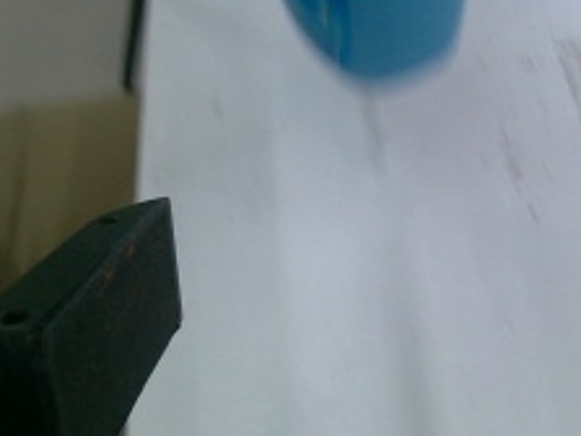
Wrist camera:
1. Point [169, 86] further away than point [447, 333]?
yep
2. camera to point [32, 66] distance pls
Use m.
1.108 m
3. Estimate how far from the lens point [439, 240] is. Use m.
0.258 m
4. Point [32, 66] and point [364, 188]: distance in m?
1.016 m
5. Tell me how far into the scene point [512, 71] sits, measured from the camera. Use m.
0.287 m
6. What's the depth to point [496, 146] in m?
0.271 m
